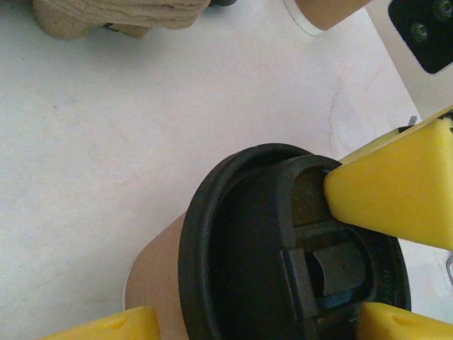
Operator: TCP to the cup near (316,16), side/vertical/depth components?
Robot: 6.3 cm right, 9.7 cm up, 31.6 cm forward
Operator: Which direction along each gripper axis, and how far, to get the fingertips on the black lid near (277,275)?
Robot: 0.5 cm right, 2.4 cm up, 0.9 cm back
